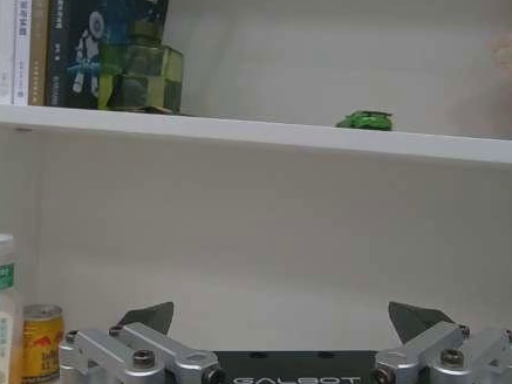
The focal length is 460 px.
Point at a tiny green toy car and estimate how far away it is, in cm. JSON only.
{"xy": [362, 120], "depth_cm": 43.6}
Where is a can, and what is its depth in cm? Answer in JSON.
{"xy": [41, 336], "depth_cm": 57.9}
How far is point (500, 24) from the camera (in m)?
0.570
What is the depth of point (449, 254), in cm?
60.6
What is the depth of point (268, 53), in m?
0.630
